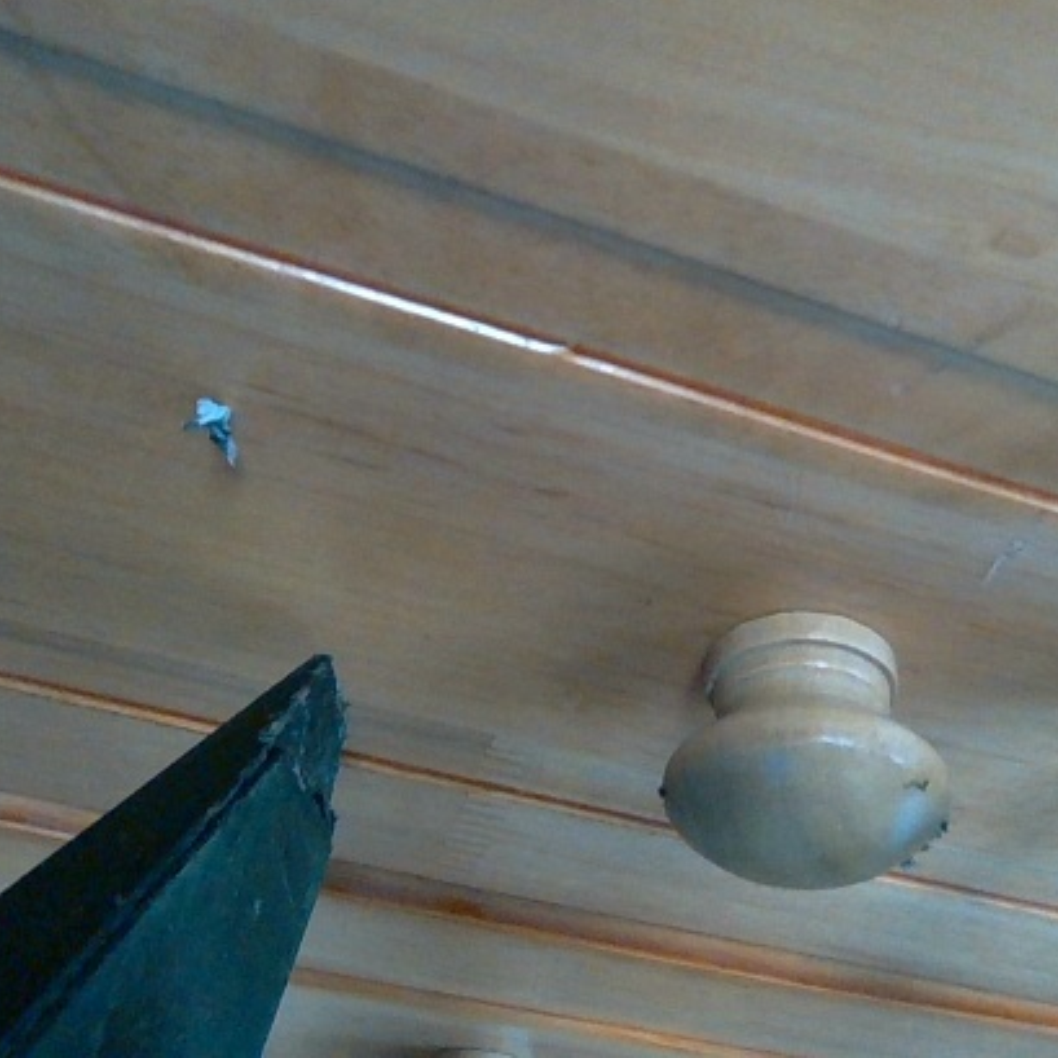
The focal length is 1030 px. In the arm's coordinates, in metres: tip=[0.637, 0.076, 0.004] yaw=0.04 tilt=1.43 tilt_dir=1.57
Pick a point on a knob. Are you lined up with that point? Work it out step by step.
Knob: at (805, 761)
Spot straight below the gripper: (745, 680)
Offset right in the image ≈ 0.001 m
Offset up in the image ≈ -0.013 m
Image right, in the arm's axes = (cos(yaw), sin(yaw)) = (cos(0.04), sin(0.04)) = (0.999, 0.040)
Image up, in the arm's axes = (-sin(yaw), cos(yaw)) = (-0.040, 0.999)
Move = offset right * image right + offset up * image up = 0.001 * (0.999, 0.040) + (-0.013) * (-0.040, 0.999) = (0.002, -0.013) m
Target = tip + move = (0.637, 0.076) + (0.002, -0.013) = (0.639, 0.063) m
Distance to move = sqrt(0.002^2 + (-0.013)^2) = 0.013 m
Lined up (within 0.02 m)? 0.013 < 0.02, so yes
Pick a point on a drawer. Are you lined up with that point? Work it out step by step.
Drawer: at (614, 257)
Spot straight below the gripper: (745, 680)
Offset right in the image ≈ -0.025 m
Offset up in the image ≈ -0.001 m
Image right, in the arm's axes = (cos(yaw), sin(yaw)) = (cos(0.04), sin(0.04)) = (0.999, 0.040)
Image up, in the arm's axes = (-sin(yaw), cos(yaw)) = (-0.040, 0.999)
Move = offset right * image right + offset up * image up = -0.025 * (0.999, 0.040) + (-0.001) * (-0.040, 0.999) = (-0.025, -0.002) m
Target = tip + move = (0.637, 0.076) + (-0.025, -0.002) = (0.612, 0.074) m
Distance to move = sqrt((-0.025)^2 + (-0.002)^2) = 0.025 m
Lined up (within 0.02 m)? 0.025 >= 0.02, so no
